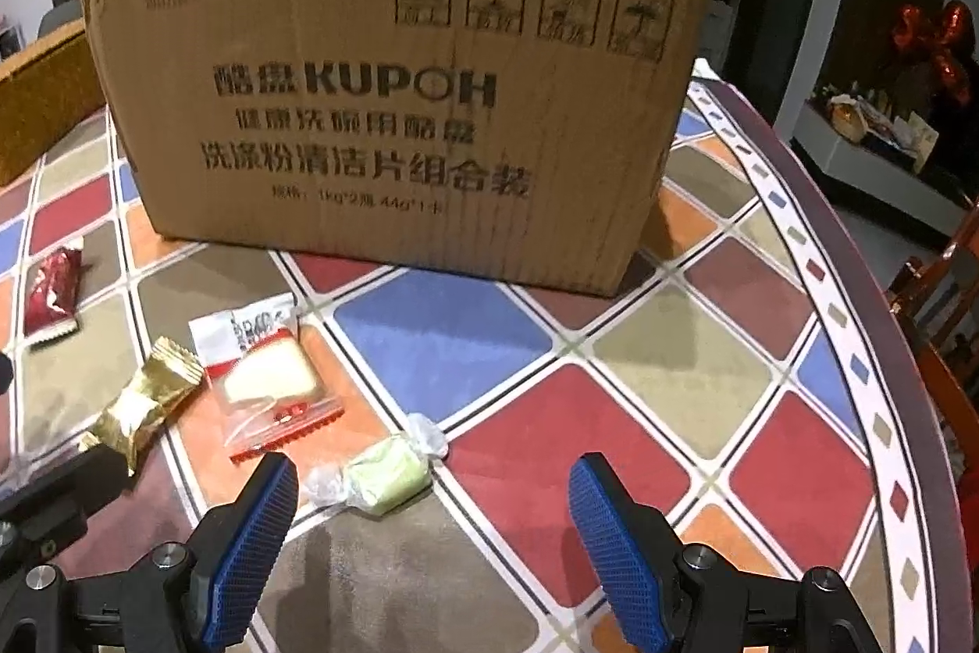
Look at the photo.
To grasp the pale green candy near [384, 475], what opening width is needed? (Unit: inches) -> 1.0 in
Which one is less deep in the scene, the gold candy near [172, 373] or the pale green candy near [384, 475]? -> Going with the pale green candy.
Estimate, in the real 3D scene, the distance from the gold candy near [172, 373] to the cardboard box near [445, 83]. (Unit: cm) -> Best guess: 14.0 cm.
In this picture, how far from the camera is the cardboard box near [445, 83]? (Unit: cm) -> The camera is 13.8 cm from the cardboard box near [445, 83].
